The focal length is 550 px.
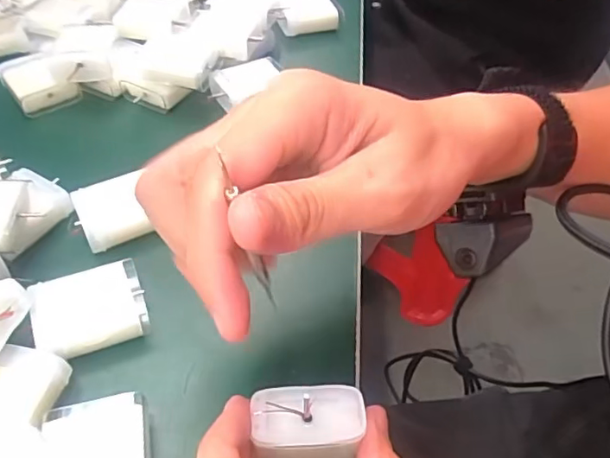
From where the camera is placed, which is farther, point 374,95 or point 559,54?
point 559,54

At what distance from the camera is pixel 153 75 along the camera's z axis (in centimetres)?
38.1

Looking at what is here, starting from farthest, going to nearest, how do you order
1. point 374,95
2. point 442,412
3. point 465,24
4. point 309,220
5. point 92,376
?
point 465,24, point 442,412, point 92,376, point 374,95, point 309,220

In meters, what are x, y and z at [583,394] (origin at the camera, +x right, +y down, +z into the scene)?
(0.213, 0.126, 0.417)

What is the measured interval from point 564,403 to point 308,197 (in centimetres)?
35.4

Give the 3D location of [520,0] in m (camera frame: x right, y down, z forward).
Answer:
(0.275, -0.291, 0.696)

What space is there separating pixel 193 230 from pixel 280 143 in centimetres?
3.9

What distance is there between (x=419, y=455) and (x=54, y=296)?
0.302 meters

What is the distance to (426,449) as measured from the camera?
42.7cm

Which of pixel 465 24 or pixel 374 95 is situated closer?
pixel 374 95

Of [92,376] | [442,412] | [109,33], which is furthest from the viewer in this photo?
[442,412]

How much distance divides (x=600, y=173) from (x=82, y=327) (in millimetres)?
295

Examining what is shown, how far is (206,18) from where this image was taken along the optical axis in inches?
16.64

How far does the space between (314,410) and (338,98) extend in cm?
11.1

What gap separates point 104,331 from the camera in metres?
0.260

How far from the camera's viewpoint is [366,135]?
0.615ft

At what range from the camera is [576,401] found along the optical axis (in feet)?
1.359

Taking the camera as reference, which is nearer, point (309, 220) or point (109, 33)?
point (309, 220)

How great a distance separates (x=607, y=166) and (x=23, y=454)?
0.328 metres

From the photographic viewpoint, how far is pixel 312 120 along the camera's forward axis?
0.579 ft

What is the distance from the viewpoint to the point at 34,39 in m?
0.430

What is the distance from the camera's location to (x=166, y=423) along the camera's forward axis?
0.802 ft

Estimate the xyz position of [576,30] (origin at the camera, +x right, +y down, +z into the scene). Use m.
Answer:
(0.372, -0.272, 0.748)
